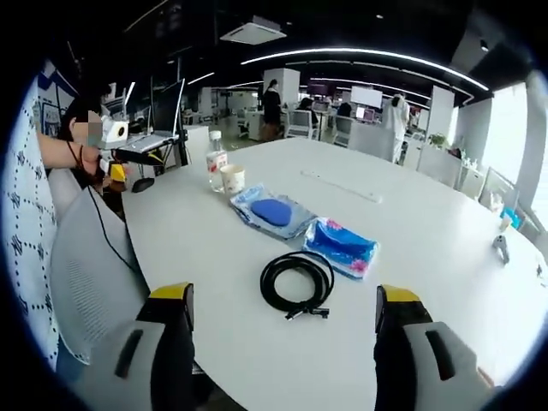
Given 0.31 m, is point column 353, row 334 nearer the camera than that? Return a boolean.
Answer: True
Please report the distance between the lens and point column 287, row 62. Give it in meters. Just the number.
Answer: 4.34
Tell me which of point column 267, row 54 and point column 348, row 84 is more distant from the lens.
Answer: point column 348, row 84
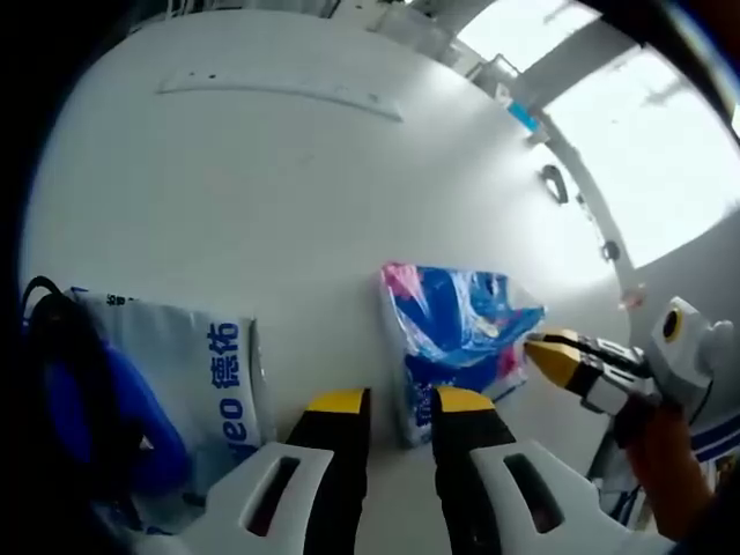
Given 0.03 m, is point column 241, row 427 nearer the camera than that? Return a boolean.
Answer: False
Please report the distance between the lens and point column 294, row 185. Give it in meters. Just the number.
Answer: 0.15
Tell me which of point column 582, row 238 and point column 201, row 168 is more distant from the lens.
Answer: point column 582, row 238
